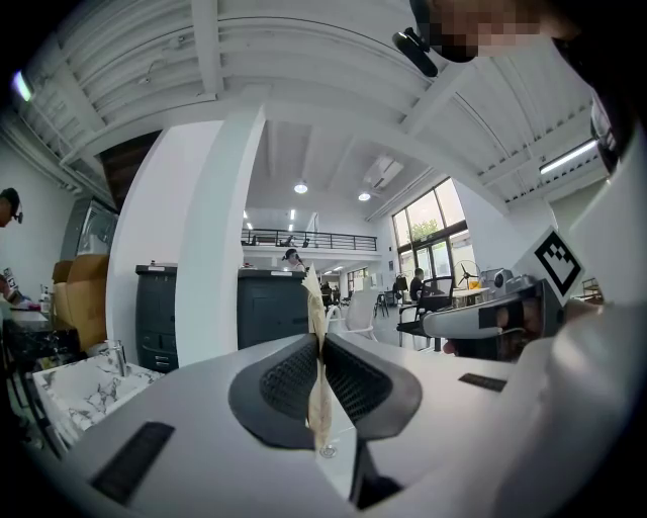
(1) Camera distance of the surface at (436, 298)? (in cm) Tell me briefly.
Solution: The surface at (436, 298) appears at a camera distance of 152.7 cm.
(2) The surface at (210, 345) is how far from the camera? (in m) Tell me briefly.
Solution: The surface at (210, 345) appears at a camera distance of 0.466 m.
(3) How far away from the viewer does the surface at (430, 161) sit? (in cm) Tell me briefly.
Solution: In this image, the depth of the surface at (430, 161) is roughly 142.7 cm.
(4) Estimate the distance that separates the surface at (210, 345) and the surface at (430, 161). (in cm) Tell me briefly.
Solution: Measured point to point, the surface at (210, 345) and the surface at (430, 161) are 249.9 cm apart.
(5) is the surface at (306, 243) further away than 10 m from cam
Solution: No
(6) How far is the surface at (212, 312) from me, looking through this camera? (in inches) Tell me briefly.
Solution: Along the camera's viewing axis, the surface at (212, 312) is 19.5 in out.
